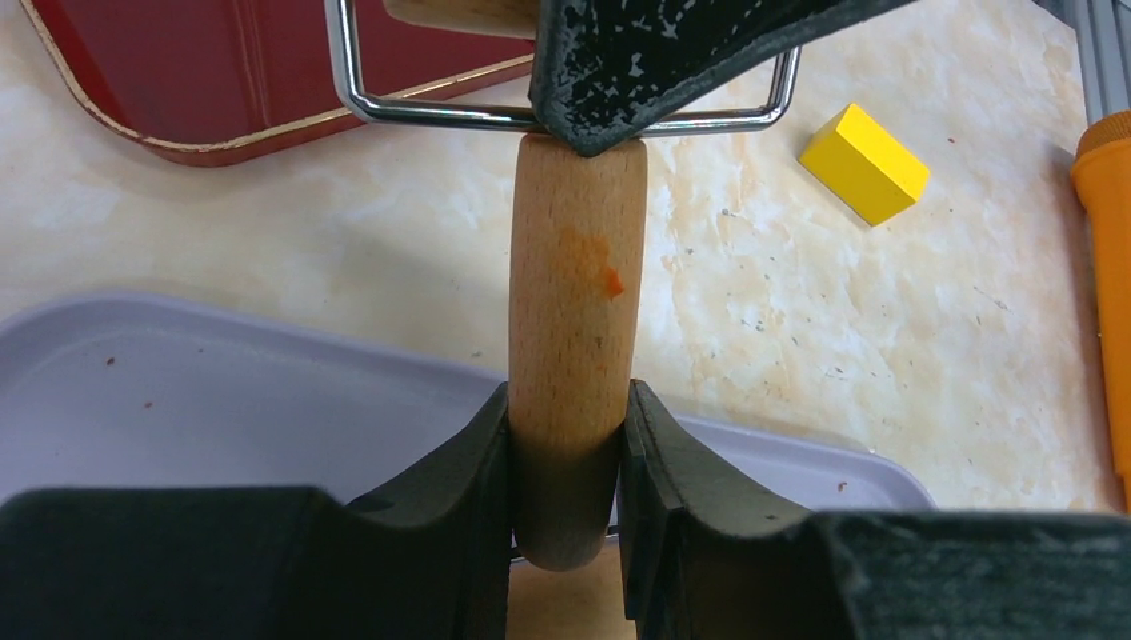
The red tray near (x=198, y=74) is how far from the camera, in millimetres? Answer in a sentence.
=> Seen from the camera, the red tray near (x=198, y=74) lies at a depth of 185 mm.
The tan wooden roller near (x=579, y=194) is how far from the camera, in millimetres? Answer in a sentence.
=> Seen from the camera, the tan wooden roller near (x=579, y=194) lies at a depth of 89 mm.
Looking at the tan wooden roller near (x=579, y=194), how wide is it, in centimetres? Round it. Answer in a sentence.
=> To fit around the tan wooden roller near (x=579, y=194), the fingers should spread 2 cm.
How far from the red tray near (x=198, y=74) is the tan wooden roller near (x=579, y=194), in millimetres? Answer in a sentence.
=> The distance from the tan wooden roller near (x=579, y=194) to the red tray near (x=198, y=74) is 168 mm.
